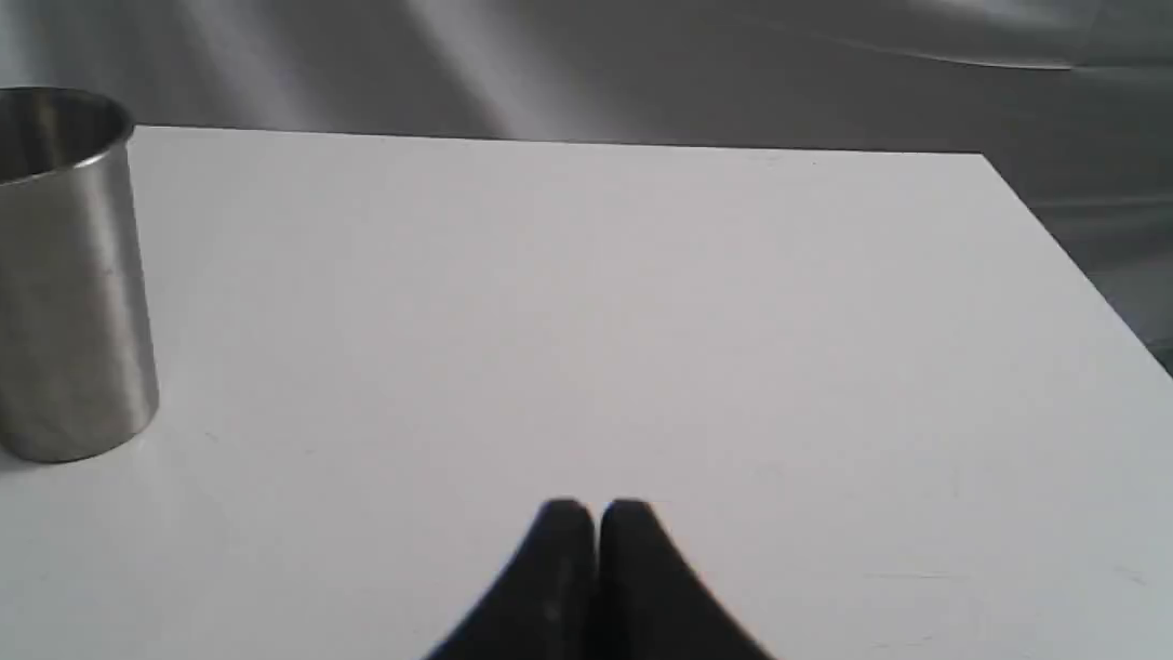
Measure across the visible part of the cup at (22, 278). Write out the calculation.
Physical size ≈ 13.6 cm
Edge pixels: (5, 89), (40, 462)
Size in pixels = √((40 - 5)² + (462 - 89)²) = 375 px
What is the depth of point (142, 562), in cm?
33.1
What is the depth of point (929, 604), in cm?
35.0
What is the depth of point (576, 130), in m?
0.826
